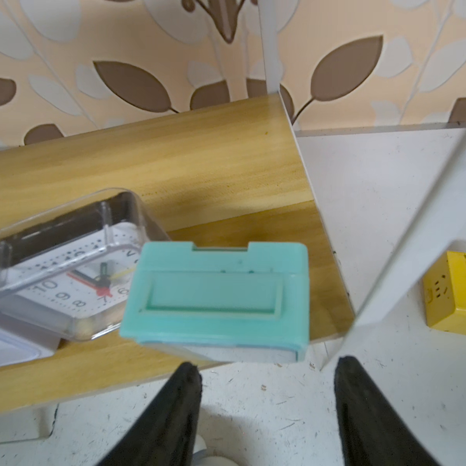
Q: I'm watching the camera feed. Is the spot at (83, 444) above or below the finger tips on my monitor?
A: below
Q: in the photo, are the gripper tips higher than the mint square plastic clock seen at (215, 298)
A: no
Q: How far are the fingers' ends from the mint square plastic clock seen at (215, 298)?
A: 35 mm
